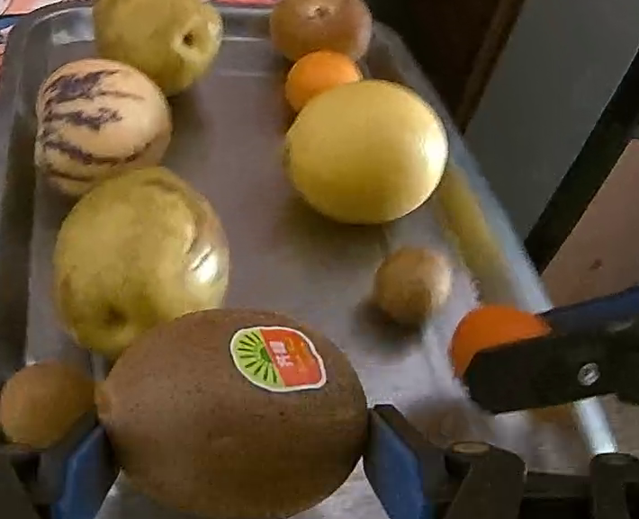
The camera sees pixel <112, 497> at a depth of 0.169 metres.
The actual distance between pixel <490, 24> and pixel <304, 363> is close to 0.917 metres.
Relative to the camera, pixel <382, 141> sits at a depth of 0.236 metres.
Between pixel <304, 363> and pixel <490, 24>, the nearer to the camera turns out to be pixel <304, 363>.
Seen from the camera, pixel <602, 47> lies at a depth of 0.732 metres.
Seen from the camera, pixel <354, 315> lies at a depth of 0.236 metres.
Between pixel <602, 47> and pixel <354, 315>, the distance is 0.658 metres.
